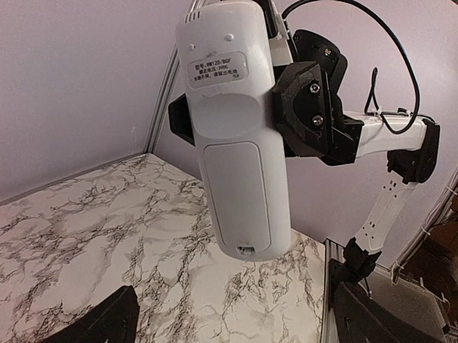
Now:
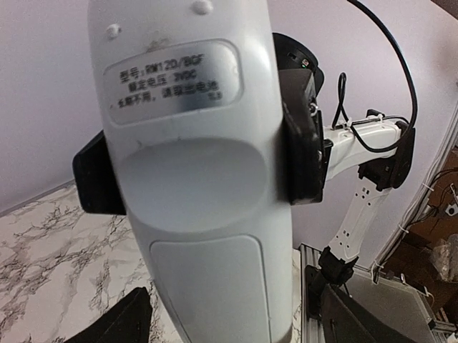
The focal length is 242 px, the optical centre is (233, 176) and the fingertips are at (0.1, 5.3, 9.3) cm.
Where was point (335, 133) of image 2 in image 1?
[367, 117]
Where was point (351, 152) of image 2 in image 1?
[379, 135]
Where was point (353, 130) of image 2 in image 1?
[382, 117]
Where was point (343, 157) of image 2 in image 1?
[372, 138]
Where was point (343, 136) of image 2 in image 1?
[373, 121]
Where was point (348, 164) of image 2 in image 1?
[377, 148]
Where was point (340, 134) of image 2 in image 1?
[371, 119]
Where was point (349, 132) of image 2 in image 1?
[379, 119]
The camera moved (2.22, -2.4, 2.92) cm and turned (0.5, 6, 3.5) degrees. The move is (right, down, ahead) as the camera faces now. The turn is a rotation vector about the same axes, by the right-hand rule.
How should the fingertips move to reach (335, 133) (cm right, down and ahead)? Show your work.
Match in image 1: (367, 117)
Lens distortion: too large to triangulate
Depth ≈ 27.3 cm
Right of the camera ≈ 12.4 cm
Down from the camera ≈ -5.3 cm
From the fingertips = (right, down, depth) - fingertips = (12.4, -5.3, 27.3) - (0.1, 5.3, 9.3) = (12.3, -10.6, 18.0) cm
If I closed now, would that point be between the fingertips? no
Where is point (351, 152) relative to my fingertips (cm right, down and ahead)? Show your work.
Match in image 1: (379, 135)
Lens distortion: too large to triangulate
Depth ≈ 27.6 cm
Right of the camera ≈ 14.6 cm
Down from the camera ≈ -3.0 cm
From the fingertips = (right, down, depth) - fingertips = (14.6, -3.0, 27.6) - (0.1, 5.3, 9.3) = (14.5, -8.3, 18.3) cm
If I closed now, would that point be between the fingertips? no
